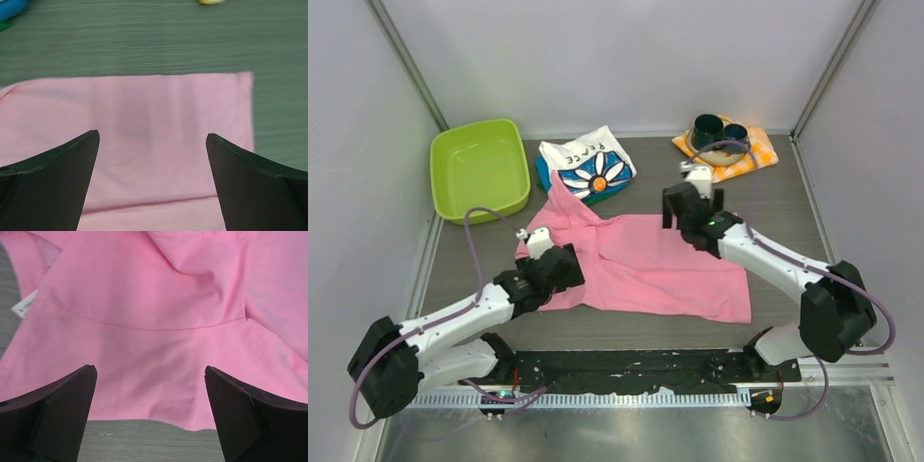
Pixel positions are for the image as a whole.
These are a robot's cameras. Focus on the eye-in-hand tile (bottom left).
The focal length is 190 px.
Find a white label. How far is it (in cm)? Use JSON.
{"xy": [23, 306], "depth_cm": 17.1}
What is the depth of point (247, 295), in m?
0.218
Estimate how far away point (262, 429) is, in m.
0.073
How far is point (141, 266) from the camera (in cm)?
19.0
